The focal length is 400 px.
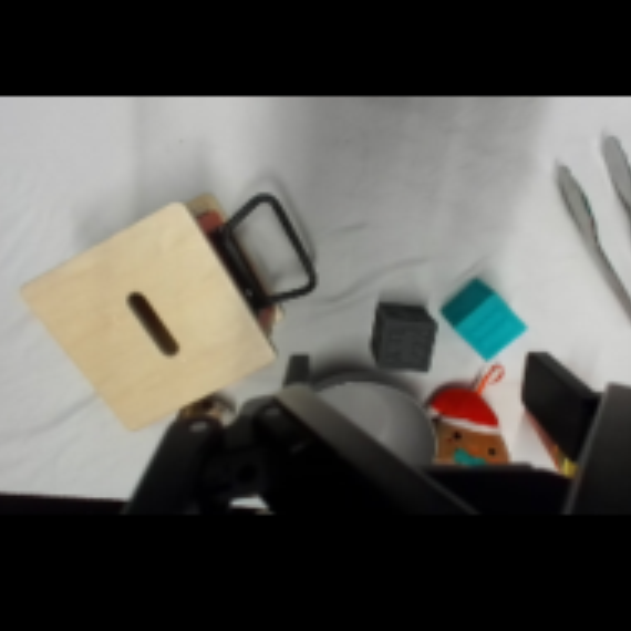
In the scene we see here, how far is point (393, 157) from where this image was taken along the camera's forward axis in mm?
402

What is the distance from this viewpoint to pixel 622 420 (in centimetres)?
8.9

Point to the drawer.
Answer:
[234, 267]

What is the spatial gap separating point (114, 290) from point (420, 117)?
0.32m

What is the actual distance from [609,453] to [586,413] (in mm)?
33

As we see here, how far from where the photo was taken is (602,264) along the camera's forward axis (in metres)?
0.44

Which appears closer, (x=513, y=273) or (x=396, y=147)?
(x=396, y=147)

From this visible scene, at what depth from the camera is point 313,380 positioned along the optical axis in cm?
48.9

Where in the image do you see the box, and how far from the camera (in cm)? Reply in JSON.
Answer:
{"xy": [147, 333], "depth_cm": 35.0}

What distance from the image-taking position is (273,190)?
0.41 meters

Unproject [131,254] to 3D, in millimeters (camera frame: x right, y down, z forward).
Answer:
(-146, -49, 328)

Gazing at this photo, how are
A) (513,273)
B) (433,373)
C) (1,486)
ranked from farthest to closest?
(1,486) → (433,373) → (513,273)

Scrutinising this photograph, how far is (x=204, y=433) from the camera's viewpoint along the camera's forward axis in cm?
10.1

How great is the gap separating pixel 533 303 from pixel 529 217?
0.10 metres

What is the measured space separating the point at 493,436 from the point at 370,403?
156 millimetres

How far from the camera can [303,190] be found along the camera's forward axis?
41.4 cm

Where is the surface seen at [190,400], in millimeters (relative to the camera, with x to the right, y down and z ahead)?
(-112, 77, 370)

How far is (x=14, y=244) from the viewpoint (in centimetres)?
43.1

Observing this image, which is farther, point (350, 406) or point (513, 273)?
point (350, 406)
